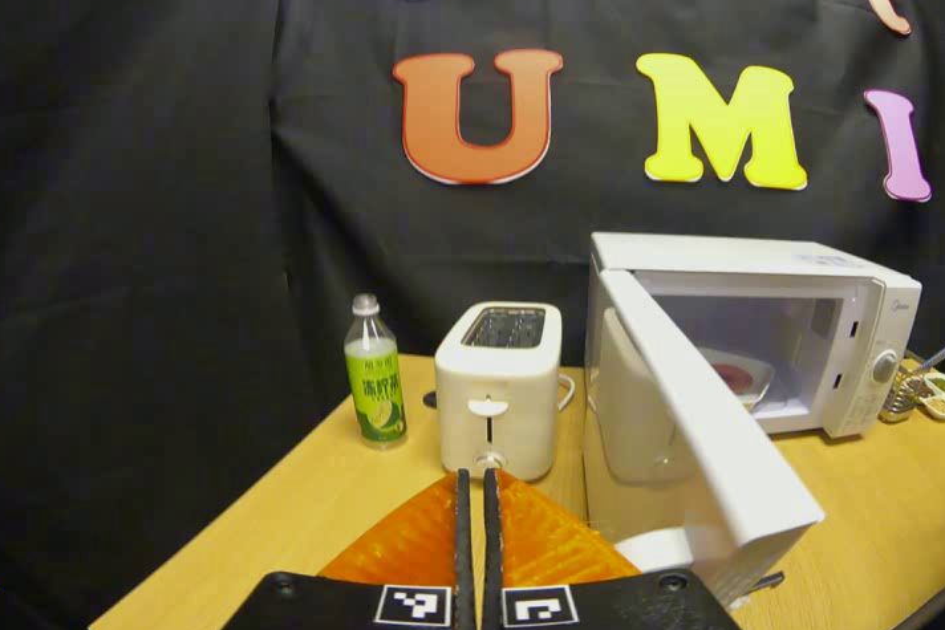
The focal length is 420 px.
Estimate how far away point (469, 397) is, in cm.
37.1
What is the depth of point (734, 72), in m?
0.615
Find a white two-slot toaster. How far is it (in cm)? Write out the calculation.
Location: (501, 393)
Edges: (437, 388), (557, 392)
Size in pixels = sqrt((557 - 437)^2 + (392 - 388)^2) = 120 px
True size: about 11.0 cm
Distance from the camera = focal length * true size / size in pixels = 420 * 11.0 / 120 = 38.5 cm
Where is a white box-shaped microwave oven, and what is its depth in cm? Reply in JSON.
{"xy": [812, 326], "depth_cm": 41.0}
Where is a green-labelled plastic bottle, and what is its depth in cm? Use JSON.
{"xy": [374, 373], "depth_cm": 42.9}
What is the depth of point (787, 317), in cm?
47.6
